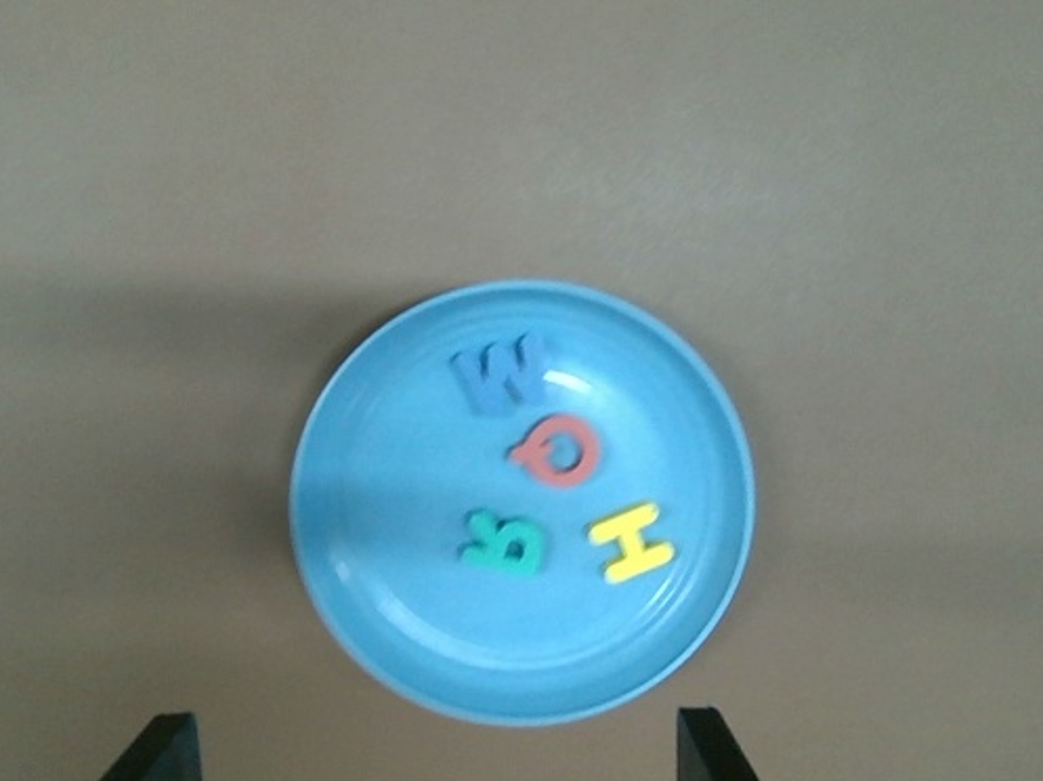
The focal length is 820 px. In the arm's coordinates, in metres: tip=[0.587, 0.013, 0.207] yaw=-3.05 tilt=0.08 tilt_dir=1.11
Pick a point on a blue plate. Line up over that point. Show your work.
Blue plate: at (523, 504)
Going straight down, the gripper lands at: (483, 475)
Gap right in the picture ≈ 0.018 m
Gap up in the picture ≈ -0.014 m
Picture right, in the arm's axes = (cos(yaw), sin(yaw)) = (cos(-3.05), sin(-3.05)) = (-0.996, -0.091)
Picture up, in the arm's axes = (-sin(yaw), cos(yaw)) = (0.091, -0.996)
Move = gap right × picture right + gap up × picture up = 0.018 × (-0.996, -0.091) + (-0.014) × (0.091, -0.996) = (-0.019, 0.012) m
Target = tip + move = (0.587, 0.013) + (-0.019, 0.012) = (0.568, 0.025) m
Distance to move = √((-0.019)² + 0.012²) = 0.022 m
Lined up before moving (within 0.02 m)? 0.022 ≥ 0.02, so no
